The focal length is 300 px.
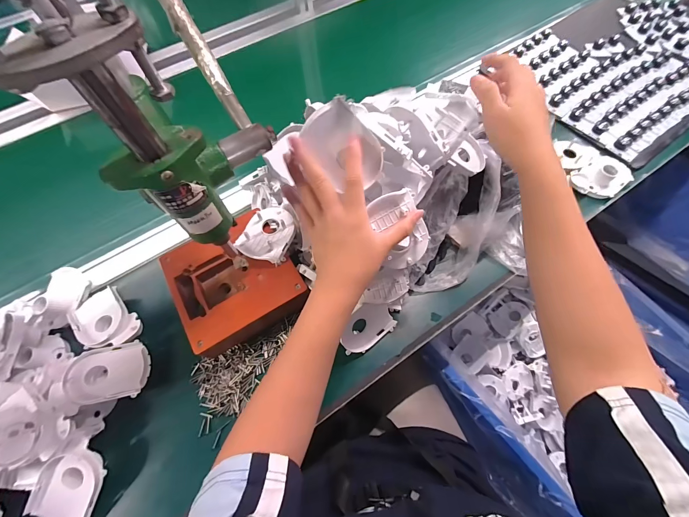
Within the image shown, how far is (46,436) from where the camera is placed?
325 mm

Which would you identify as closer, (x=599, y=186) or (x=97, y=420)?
(x=97, y=420)

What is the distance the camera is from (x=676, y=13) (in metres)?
0.673

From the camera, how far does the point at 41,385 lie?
1.173ft

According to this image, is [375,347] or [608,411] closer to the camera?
[608,411]

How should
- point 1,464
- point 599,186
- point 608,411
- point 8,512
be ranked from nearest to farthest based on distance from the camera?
point 608,411, point 1,464, point 8,512, point 599,186

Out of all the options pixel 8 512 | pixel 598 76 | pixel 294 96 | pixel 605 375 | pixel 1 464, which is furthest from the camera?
pixel 294 96

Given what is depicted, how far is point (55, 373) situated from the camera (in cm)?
38.0

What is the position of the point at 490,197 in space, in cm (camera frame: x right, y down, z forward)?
(21.6, -9.0, 44.0)

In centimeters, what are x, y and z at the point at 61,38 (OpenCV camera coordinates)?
(-13.6, -10.6, 14.3)

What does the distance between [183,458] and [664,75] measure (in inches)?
41.27

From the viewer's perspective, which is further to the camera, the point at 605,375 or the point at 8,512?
the point at 8,512

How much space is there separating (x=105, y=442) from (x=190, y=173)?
1.202 feet

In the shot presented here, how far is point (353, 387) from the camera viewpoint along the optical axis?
1.279 ft

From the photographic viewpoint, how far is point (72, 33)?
14.8 centimetres

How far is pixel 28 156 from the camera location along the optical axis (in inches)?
35.95

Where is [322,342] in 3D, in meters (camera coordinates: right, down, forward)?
(-0.021, 0.082, 0.291)

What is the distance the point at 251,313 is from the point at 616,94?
781 millimetres

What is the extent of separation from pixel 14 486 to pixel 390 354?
17.86 inches

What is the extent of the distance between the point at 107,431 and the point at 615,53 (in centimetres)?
111.2

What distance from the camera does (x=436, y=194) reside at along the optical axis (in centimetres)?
44.7

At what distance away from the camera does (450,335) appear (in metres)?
0.670

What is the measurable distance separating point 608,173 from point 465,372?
1.371ft
